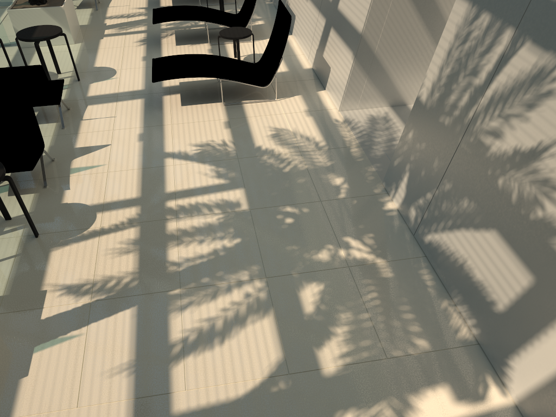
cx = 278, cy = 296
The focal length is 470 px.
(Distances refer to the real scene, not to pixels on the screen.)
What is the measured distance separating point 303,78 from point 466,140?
451 cm

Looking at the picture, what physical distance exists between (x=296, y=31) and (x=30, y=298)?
7.42m

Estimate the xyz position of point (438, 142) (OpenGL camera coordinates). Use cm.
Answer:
(155, 148, -456)

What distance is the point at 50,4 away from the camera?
895 centimetres

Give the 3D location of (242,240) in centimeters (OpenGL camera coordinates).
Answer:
(-37, 58, -496)

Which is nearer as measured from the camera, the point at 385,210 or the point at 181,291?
the point at 181,291

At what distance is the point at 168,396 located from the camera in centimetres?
366

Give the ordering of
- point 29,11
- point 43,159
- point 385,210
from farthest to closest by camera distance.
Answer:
point 29,11
point 43,159
point 385,210

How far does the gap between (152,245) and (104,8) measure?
8774 mm

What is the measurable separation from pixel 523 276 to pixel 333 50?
526 cm

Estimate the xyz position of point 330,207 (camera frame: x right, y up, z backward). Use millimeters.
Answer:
(591, 1004, -5343)

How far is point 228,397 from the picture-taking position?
3649 millimetres

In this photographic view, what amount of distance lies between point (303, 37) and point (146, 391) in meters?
7.56

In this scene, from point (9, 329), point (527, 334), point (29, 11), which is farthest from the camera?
point (29, 11)

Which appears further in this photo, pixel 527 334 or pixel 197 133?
pixel 197 133

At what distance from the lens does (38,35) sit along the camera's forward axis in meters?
7.25

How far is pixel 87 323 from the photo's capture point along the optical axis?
165 inches

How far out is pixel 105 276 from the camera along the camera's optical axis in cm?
461

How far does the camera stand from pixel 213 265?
4.69 metres

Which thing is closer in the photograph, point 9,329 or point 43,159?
point 9,329

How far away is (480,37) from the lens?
402 centimetres

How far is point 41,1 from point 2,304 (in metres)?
7.50

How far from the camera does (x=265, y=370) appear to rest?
12.5 feet
